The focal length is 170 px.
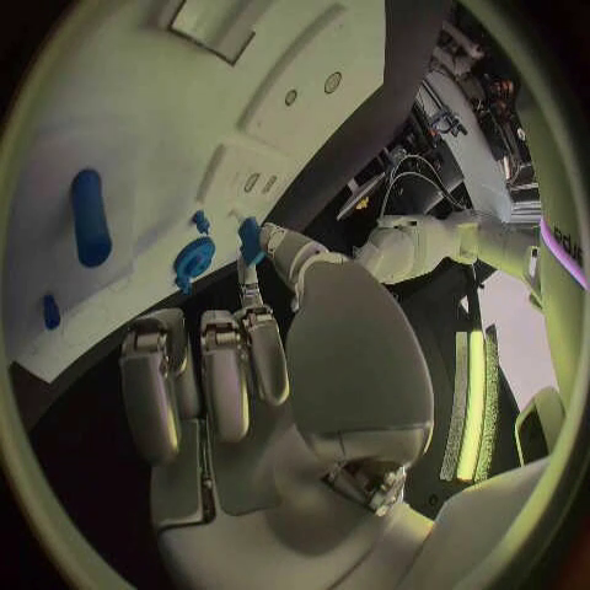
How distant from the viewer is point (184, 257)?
179 mm

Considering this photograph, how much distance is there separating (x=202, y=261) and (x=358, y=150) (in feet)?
1.30

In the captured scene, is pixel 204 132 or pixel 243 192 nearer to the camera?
pixel 204 132

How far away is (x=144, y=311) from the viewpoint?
0.638ft

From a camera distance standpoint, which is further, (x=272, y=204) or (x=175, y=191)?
(x=272, y=204)

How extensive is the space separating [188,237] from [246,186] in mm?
84

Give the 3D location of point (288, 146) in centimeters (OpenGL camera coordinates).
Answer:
(-0.3, 13.7, -16.3)

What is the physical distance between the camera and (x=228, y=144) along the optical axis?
0.11 metres

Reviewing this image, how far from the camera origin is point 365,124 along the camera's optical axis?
0.23 meters

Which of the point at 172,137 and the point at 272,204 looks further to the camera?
the point at 272,204

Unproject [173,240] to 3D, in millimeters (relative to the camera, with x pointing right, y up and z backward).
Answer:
(-127, 48, -151)

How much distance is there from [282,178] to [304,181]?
0.09 metres

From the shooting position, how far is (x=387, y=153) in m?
0.92

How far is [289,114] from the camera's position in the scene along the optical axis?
11.9 cm

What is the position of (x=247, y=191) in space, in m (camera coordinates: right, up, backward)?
(-0.051, 0.098, -0.178)

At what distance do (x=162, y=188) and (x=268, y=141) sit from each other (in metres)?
0.10

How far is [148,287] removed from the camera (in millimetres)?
165

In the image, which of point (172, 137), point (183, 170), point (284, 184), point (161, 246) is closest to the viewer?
point (172, 137)

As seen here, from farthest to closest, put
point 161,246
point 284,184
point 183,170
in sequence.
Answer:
point 284,184, point 161,246, point 183,170

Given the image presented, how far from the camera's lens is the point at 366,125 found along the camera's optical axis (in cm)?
24.0

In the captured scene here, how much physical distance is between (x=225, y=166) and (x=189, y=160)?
34mm

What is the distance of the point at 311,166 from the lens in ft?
0.83

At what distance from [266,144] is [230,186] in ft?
0.16
